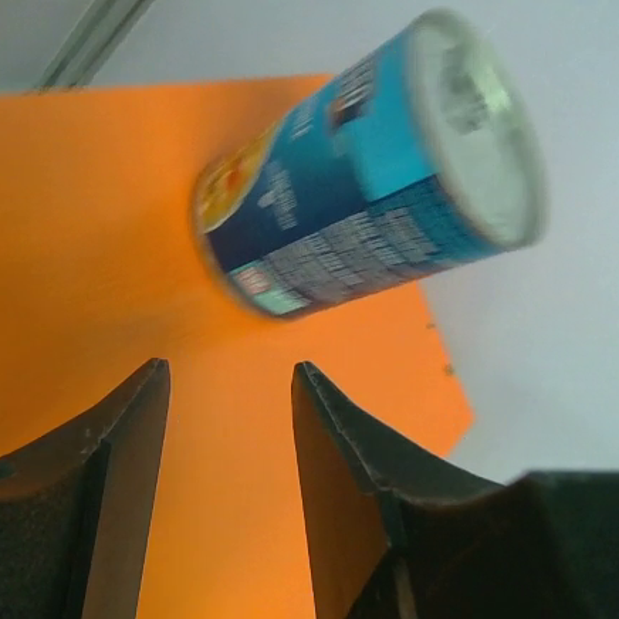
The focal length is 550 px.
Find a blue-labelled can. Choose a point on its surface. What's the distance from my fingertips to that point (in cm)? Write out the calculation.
Where the fingertips would meet: at (223, 377), depth: about 14.9 cm
Blue-labelled can: at (399, 176), depth: about 16.6 cm
Forward = object depth - fingertip depth = 16.6 - 14.9 = 1.7 cm
Right of the fingertips: about 5.2 cm
Down from the fingertips: about -5.8 cm
Total distance = sqrt(forward^2 + right^2 + down^2) = sqrt(1.7^2 + 5.2^2 + (-5.8)^2) = 8.0 cm
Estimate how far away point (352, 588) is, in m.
0.07
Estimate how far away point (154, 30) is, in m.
0.52
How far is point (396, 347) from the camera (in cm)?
31.6
